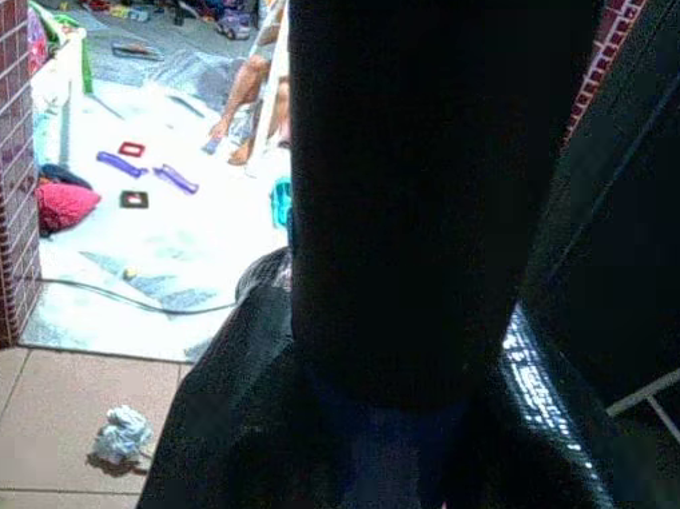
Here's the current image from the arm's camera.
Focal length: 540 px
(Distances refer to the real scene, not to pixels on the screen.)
What is the Euclidean distance between point 0,254 and point 601,43? Round it.
Answer:
Approximately 104 cm.
Guess how far point 632,115 is from the lens. Round it.
Answer:
Looks like 91 cm.
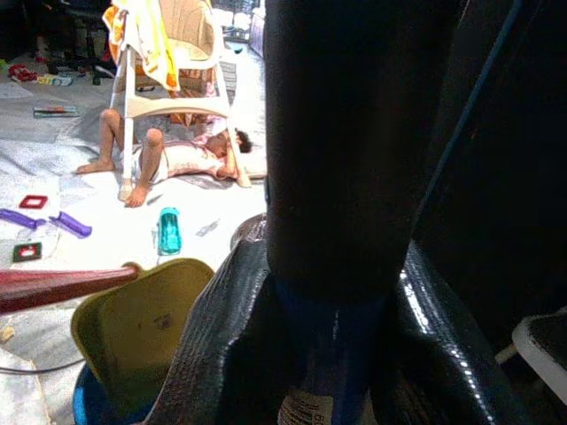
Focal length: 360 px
What is the Euclidean distance between point 32,257 and point 23,217? Round it.
Answer:
Approximately 22 cm.
Guess how far point 320,348 is from the lens. Round it.
Answer:
Looks like 6 cm.
